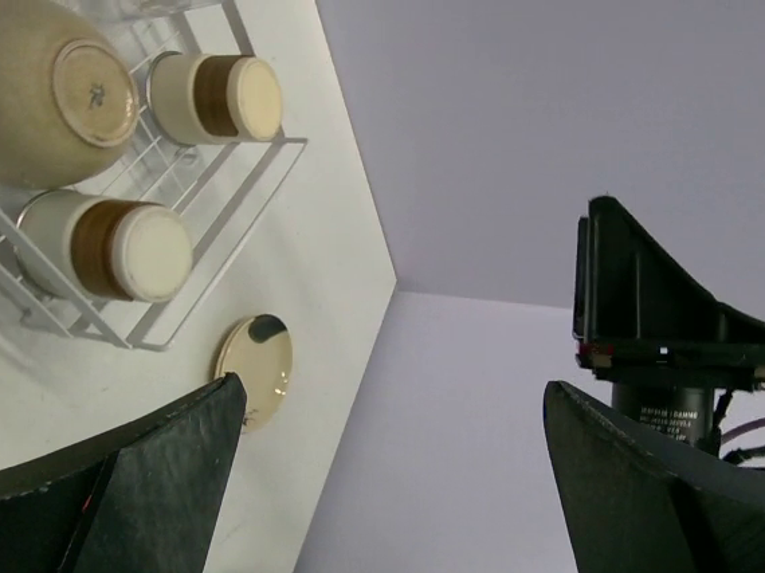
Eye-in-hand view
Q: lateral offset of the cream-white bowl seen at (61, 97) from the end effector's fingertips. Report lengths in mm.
About 193 millimeters to the left.
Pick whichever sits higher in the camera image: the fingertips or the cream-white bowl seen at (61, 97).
In the camera image, the cream-white bowl seen at (61, 97) appears higher than the fingertips.
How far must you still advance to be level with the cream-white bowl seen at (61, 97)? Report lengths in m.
Estimated 0.198 meters.
